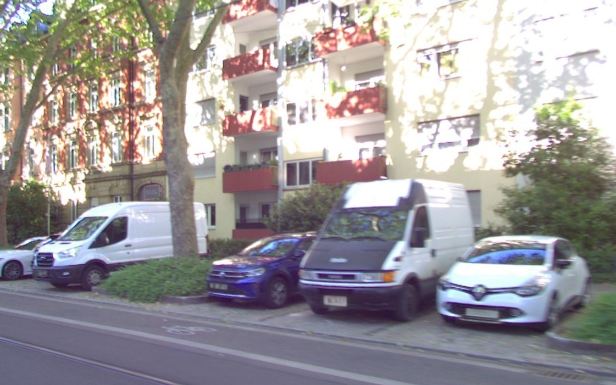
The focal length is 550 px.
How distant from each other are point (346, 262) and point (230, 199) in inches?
745

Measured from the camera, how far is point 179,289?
12007 mm

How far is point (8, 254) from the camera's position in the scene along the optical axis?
1716 cm

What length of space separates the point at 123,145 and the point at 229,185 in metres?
9.73

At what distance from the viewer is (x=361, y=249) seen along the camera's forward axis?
376 inches

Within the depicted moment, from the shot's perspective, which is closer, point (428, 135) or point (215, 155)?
point (428, 135)

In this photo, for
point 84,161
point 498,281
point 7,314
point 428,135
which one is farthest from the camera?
point 84,161

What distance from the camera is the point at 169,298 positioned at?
11.7m

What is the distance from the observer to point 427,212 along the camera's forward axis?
10602 mm

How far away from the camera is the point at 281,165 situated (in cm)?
2599

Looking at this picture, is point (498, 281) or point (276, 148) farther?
point (276, 148)

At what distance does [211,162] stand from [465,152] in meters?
13.3

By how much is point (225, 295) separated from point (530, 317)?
5604mm

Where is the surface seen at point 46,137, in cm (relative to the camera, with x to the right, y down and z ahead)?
(-1652, -341, 3339)

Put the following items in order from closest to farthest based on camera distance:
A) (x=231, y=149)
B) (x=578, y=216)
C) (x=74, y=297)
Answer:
1. (x=74, y=297)
2. (x=578, y=216)
3. (x=231, y=149)

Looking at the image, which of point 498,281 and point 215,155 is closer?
point 498,281

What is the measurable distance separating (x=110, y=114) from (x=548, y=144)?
83.9ft

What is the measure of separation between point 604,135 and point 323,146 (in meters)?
10.5

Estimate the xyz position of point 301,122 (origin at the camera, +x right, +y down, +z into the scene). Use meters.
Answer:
(-0.36, -3.35, 27.47)

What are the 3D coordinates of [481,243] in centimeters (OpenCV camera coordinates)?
(318, 93, 1051)

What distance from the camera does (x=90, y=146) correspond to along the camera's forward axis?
35.0m

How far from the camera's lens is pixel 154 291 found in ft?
39.2

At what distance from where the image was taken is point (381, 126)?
2446cm
